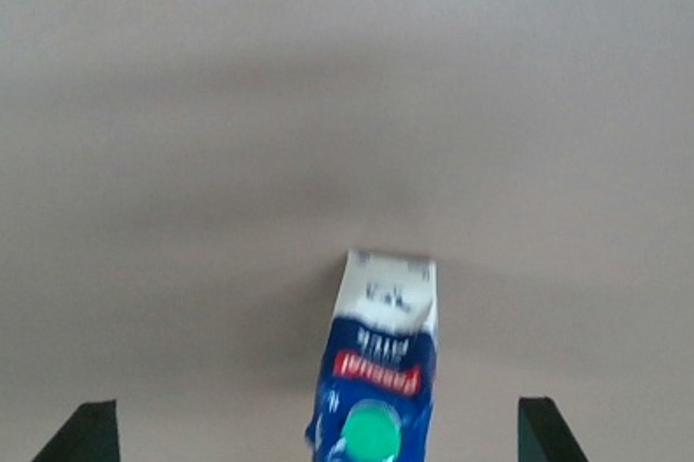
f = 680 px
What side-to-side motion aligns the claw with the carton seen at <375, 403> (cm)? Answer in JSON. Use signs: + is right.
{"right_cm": 2.0}
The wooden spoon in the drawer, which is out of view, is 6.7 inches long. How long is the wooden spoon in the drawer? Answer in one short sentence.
The wooden spoon is 6.7 inches long.
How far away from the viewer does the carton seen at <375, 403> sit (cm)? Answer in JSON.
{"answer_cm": 40.3}
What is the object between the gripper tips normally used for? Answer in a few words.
Holding and pouring a drink
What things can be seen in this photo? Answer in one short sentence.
A drink carton on a plain greyish surface, with two dark gripper tips at the bottom edge.
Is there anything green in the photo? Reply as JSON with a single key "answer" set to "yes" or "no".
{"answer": "yes"}
